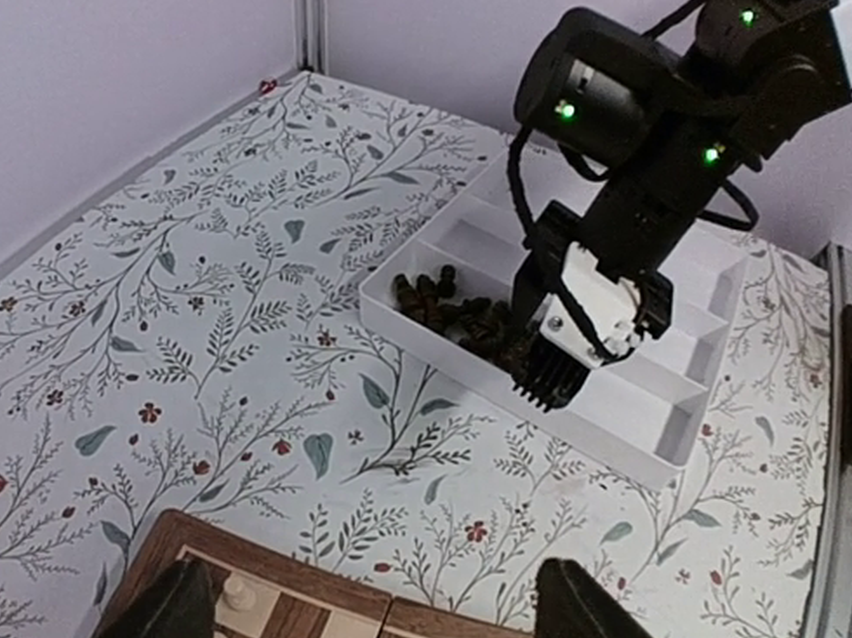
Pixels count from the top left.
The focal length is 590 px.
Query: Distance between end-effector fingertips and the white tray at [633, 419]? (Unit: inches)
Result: 14.2 in
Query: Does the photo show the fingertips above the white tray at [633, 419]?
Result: no
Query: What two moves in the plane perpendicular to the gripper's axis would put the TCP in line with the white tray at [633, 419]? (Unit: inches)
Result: right: 7.5 in and down: 6.7 in
